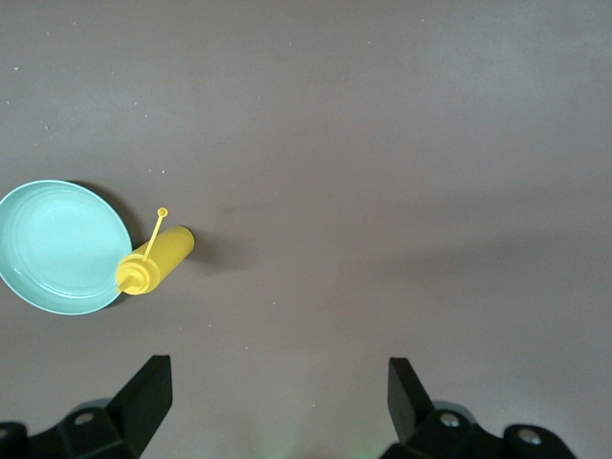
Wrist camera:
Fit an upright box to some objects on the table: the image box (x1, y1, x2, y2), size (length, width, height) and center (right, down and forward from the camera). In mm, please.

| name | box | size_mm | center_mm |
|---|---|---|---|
| yellow squeeze bottle | [116, 208, 194, 295] | [68, 47, 161] | [-184, 19, 459] |

